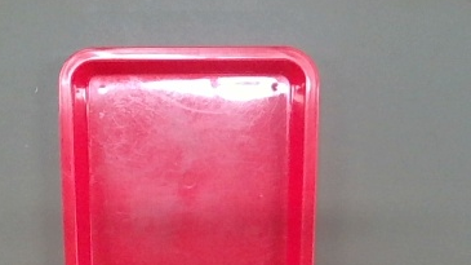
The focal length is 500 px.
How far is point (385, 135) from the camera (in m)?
0.536
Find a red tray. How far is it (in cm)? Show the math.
Position in the image: (189, 142)
Endpoints: (63, 204), (314, 204)
Span in pixels = 314 - 63 = 251 px
Actual span: about 26.2 cm
Distance from the camera = focal length * actual span / span in pixels = 500 * 26.2 / 251 = 52.2 cm
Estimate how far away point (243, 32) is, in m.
0.524
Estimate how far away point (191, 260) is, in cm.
56.0
